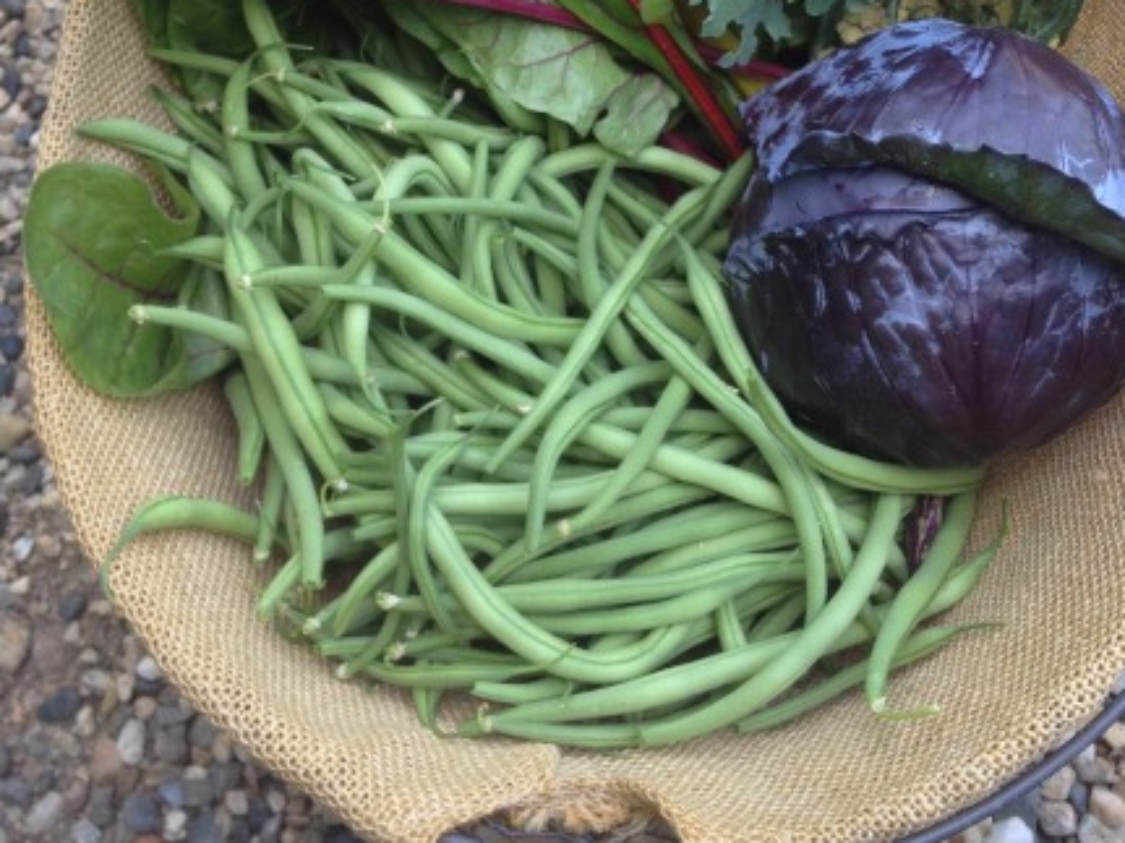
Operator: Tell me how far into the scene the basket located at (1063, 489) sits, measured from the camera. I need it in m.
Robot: 0.808 m
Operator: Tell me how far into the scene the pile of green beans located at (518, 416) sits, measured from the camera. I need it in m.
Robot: 0.799 m
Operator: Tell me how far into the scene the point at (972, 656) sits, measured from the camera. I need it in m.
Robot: 0.790 m
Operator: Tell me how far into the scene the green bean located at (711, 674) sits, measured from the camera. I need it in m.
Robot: 0.777 m
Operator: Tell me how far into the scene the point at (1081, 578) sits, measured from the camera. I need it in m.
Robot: 0.780 m
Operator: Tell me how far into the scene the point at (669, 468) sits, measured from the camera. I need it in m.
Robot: 0.796 m
